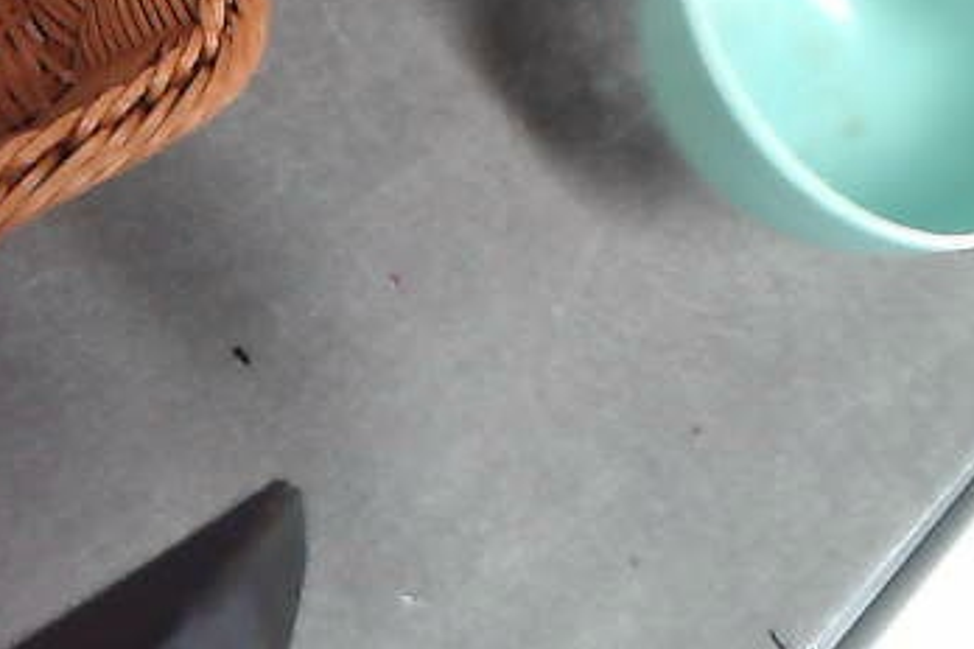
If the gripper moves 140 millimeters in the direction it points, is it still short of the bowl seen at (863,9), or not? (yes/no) yes
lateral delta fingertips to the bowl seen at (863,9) Probably 58 millimeters right.
